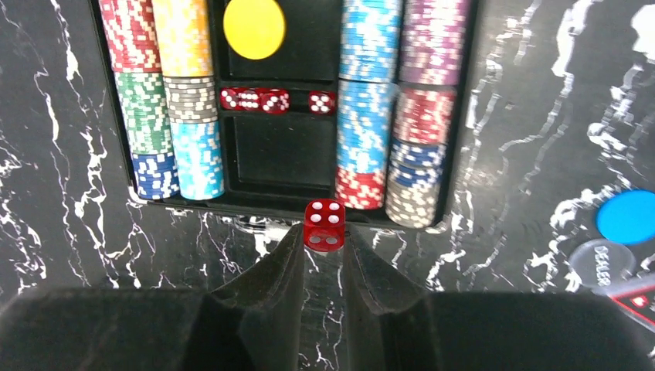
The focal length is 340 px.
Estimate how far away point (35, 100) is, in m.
0.337
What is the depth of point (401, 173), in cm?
26.0
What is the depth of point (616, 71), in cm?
24.7
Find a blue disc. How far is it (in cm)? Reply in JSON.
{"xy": [626, 214], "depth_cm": 28.1}
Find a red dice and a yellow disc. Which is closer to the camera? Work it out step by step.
Red dice: at (324, 227), depth: about 15.0 cm
Yellow disc: at (253, 18), depth: about 26.0 cm
Depths: 15.0 < 26.0
Answer: red dice
